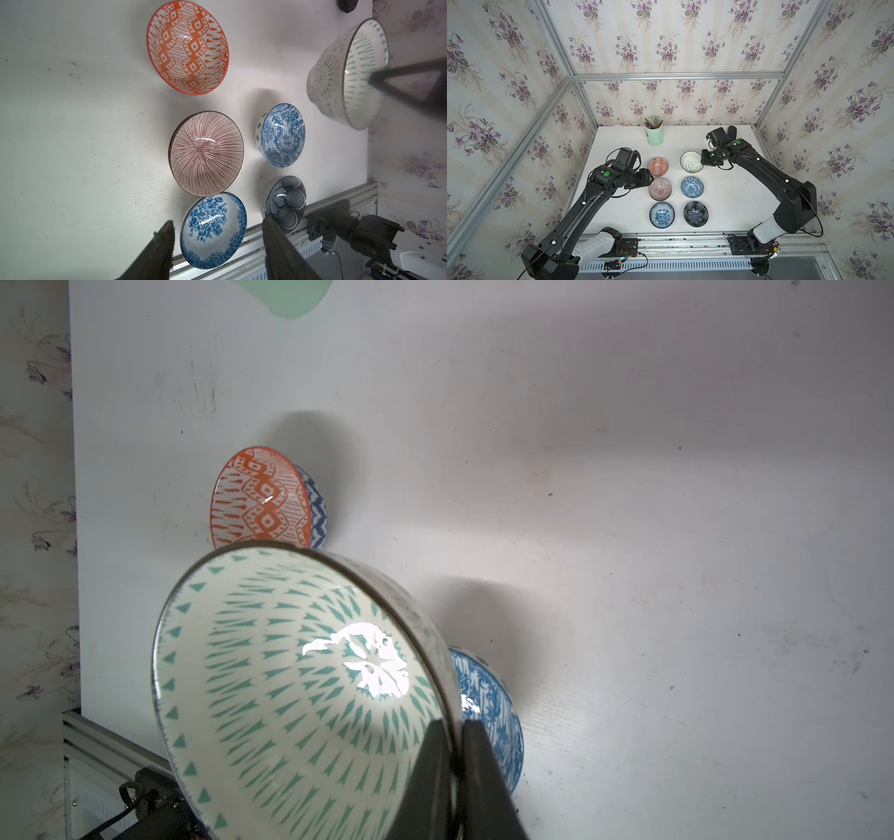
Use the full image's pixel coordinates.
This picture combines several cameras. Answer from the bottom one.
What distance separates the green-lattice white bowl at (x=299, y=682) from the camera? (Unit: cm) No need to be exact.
It's about 14 centimeters away.
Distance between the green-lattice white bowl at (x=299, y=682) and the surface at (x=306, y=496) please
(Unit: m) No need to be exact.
I get 0.15 meters.
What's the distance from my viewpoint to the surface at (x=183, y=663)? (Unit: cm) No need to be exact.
About 11 centimeters.
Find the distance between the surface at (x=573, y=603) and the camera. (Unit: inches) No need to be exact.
That's 9 inches.
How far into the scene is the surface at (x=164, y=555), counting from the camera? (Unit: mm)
The surface at (x=164, y=555) sits about 403 millimeters away.
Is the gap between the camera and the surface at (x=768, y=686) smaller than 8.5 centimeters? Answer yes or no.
No.
